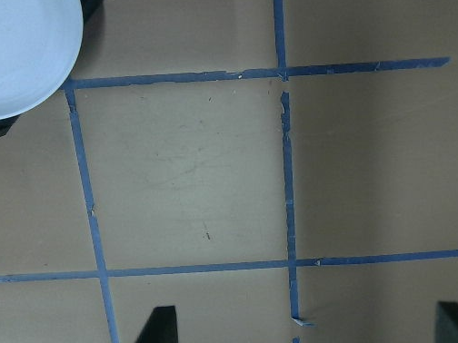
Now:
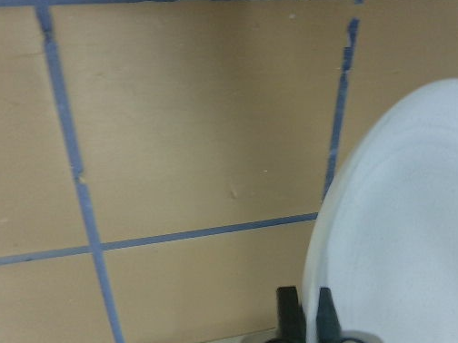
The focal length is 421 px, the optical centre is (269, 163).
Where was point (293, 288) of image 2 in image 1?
on the gripper
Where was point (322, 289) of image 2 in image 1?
on the gripper
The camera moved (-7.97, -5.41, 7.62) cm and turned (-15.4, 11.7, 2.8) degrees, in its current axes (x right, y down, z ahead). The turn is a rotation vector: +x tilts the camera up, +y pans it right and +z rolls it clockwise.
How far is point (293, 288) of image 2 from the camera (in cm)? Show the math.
Same point in image 1: it moves with the camera, so can't triangulate
Depth by eye ≈ 15.7 cm
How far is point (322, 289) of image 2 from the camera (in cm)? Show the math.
Same point in image 1: it moves with the camera, so can't triangulate
Depth by eye ≈ 15.4 cm
